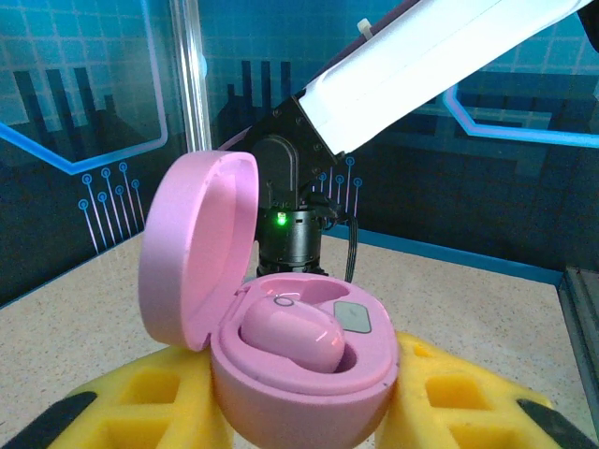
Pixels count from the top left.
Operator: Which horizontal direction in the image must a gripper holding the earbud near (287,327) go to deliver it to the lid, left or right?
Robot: left
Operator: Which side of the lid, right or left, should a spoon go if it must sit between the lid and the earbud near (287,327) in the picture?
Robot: right
